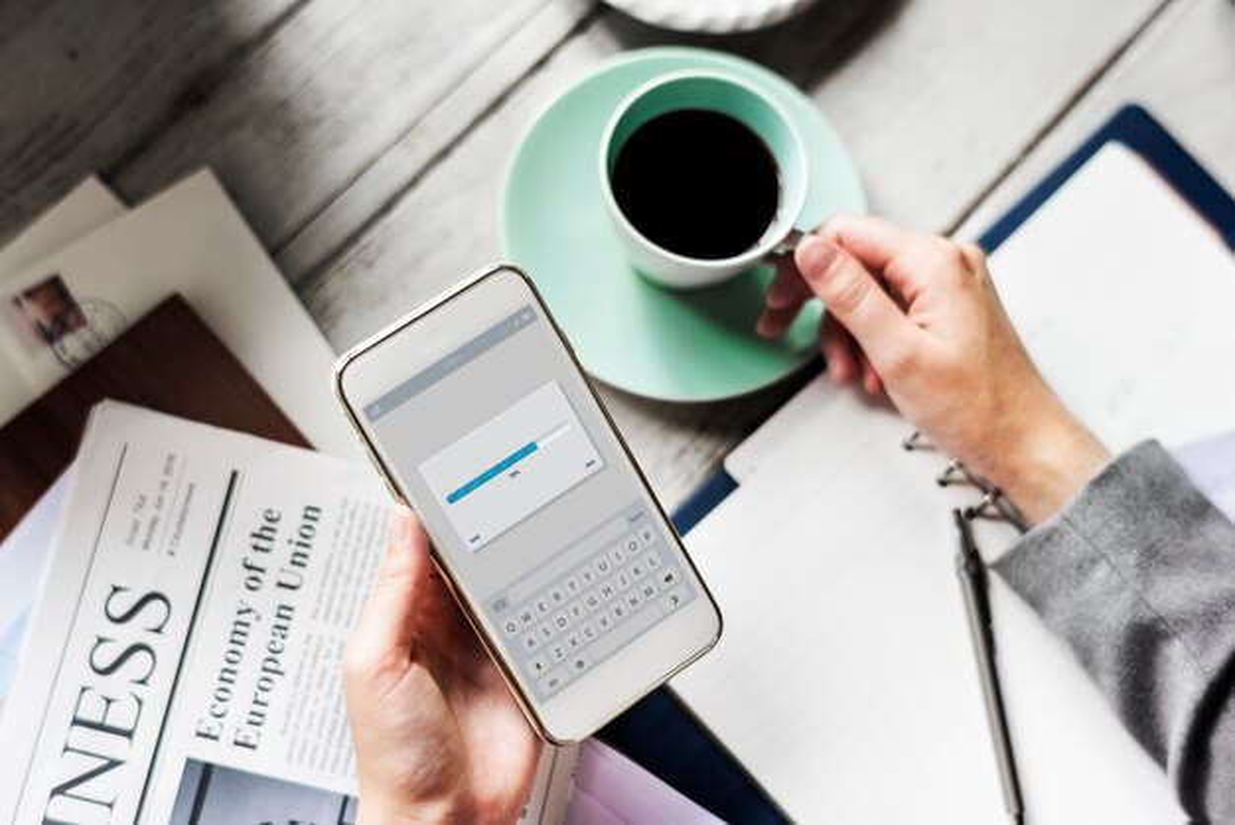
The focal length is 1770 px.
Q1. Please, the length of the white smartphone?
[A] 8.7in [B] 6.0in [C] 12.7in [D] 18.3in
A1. [B] 6.0in

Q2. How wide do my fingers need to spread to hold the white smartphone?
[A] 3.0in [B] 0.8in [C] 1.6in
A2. [A] 3.0in

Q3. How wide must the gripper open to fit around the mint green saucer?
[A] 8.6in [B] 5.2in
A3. [B] 5.2in

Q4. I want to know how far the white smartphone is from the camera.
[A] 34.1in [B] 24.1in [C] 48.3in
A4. [B] 24.1in

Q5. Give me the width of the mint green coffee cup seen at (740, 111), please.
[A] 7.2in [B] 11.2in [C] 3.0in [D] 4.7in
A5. [C] 3.0in

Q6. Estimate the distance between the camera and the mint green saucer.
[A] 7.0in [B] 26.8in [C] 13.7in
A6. [B] 26.8in

